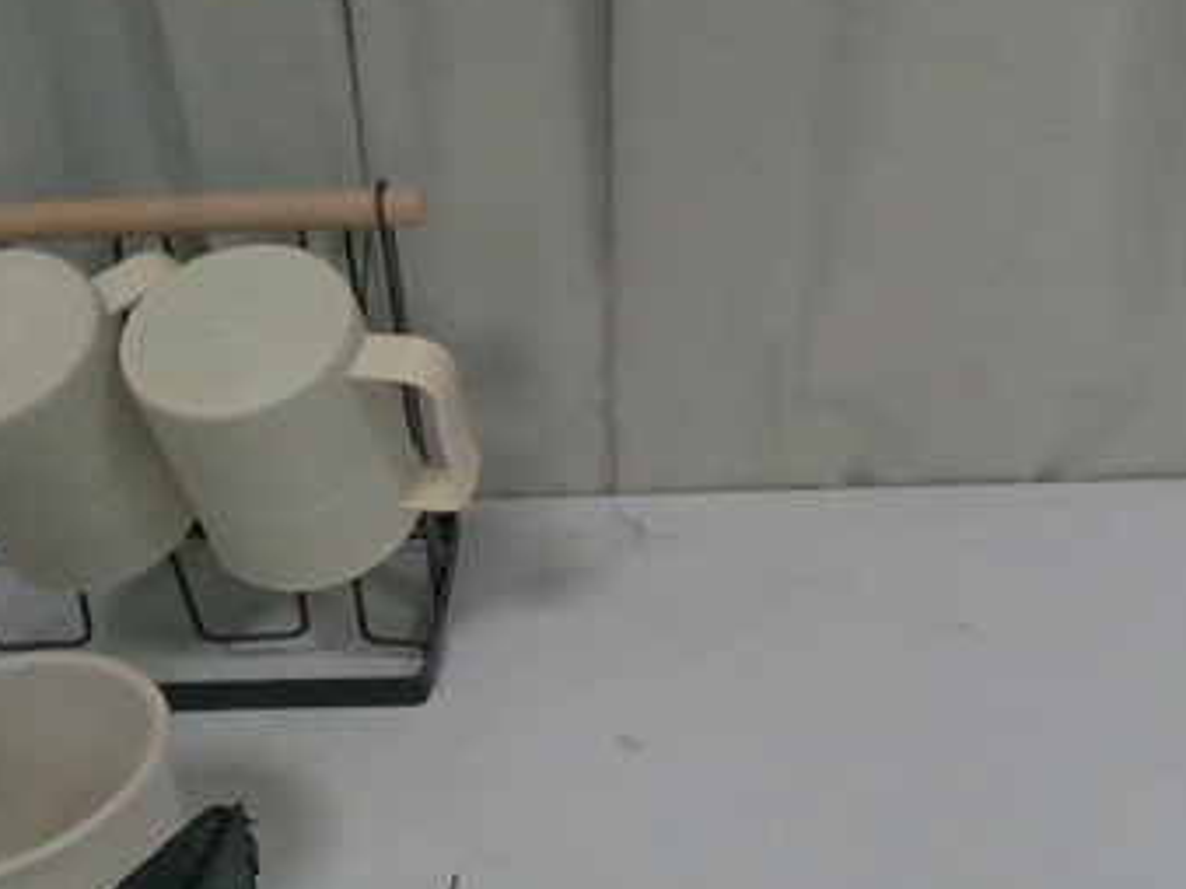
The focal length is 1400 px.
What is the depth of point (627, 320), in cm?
58.6
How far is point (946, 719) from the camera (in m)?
0.508
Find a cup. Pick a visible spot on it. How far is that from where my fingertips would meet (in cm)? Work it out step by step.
Where the fingertips would meet: at (762, 813), depth ~ 10.0 cm
Cup: at (267, 386), depth ~ 42.2 cm
Forward = object depth - fingertip depth = 42.2 - 10.0 = 32.2 cm
Right of the fingertips ~ -12.5 cm
Down from the fingertips ~ -5.7 cm
Straight-line distance = sqrt(forward**2 + right**2 + down**2) = sqrt(32.2**2 + (-12.5)**2 + (-5.7)**2) = 35.0 cm
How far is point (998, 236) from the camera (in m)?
0.563
